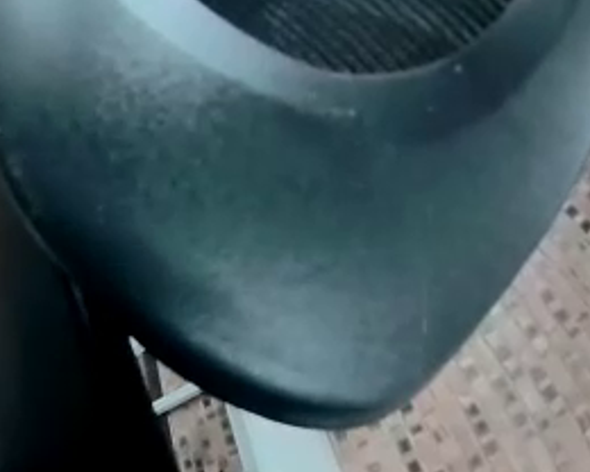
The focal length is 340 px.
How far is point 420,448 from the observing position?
1082 millimetres

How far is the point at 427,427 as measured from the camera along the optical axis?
43.72 inches

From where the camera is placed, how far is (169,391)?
1525 millimetres

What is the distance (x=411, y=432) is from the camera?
3.674 ft
